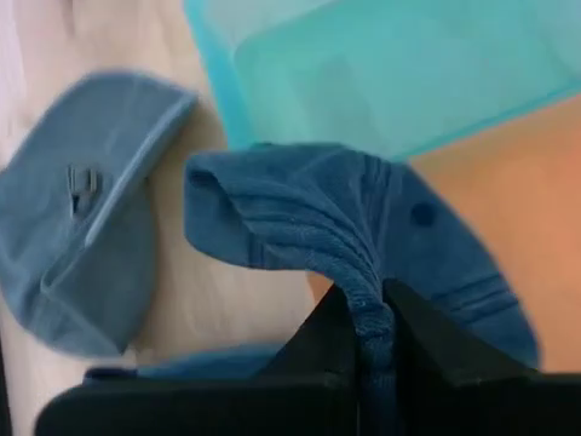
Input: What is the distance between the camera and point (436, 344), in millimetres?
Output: The depth is 65 millimetres.
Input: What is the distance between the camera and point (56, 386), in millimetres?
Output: The depth is 322 millimetres.
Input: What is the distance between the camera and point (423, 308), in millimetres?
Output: The depth is 81 millimetres.
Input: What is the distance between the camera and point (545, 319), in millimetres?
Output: The depth is 240 millimetres.
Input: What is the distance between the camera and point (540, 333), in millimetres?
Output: The depth is 239 millimetres.
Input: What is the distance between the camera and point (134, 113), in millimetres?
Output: The depth is 339 millimetres.
